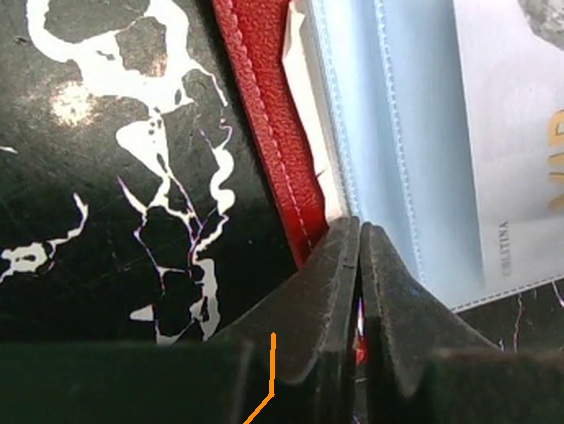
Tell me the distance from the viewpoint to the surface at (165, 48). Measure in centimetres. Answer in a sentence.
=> Relative to the camera, the surface at (165, 48) sits at a depth of 11.6 cm.
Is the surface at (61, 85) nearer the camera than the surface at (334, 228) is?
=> Yes.
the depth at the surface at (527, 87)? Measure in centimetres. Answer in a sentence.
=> The surface at (527, 87) lies at roughly 12.9 cm from the camera.
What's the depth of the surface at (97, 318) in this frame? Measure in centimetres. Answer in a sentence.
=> From the viewpoint of this photo, the surface at (97, 318) is 12.3 cm away.
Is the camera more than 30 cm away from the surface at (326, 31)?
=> No.
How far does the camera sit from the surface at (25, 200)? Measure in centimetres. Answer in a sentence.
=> The surface at (25, 200) lies at roughly 11.0 cm from the camera.
